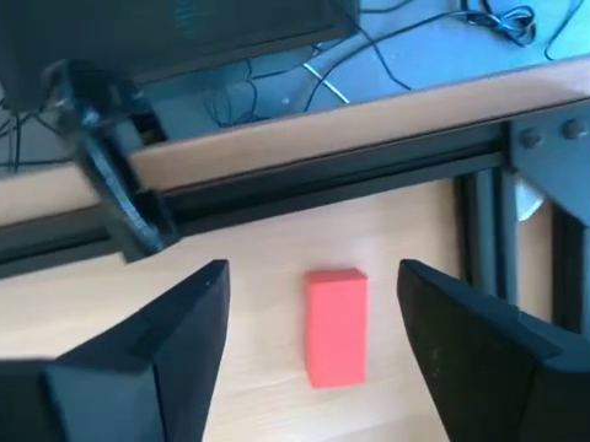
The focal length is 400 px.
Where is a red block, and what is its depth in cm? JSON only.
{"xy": [333, 327], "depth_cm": 19.4}
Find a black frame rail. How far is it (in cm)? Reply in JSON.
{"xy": [284, 184], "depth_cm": 16.9}
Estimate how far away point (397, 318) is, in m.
0.211
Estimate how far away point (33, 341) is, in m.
0.191
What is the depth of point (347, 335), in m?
0.197
